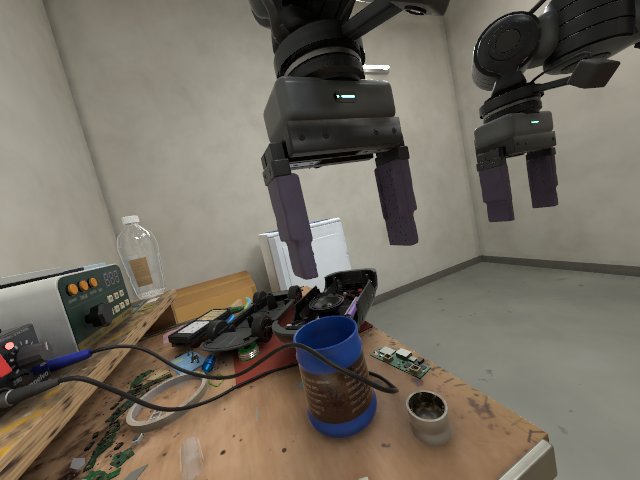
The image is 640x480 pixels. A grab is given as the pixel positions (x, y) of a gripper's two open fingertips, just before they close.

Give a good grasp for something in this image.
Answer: [[410, 385], [449, 477]]

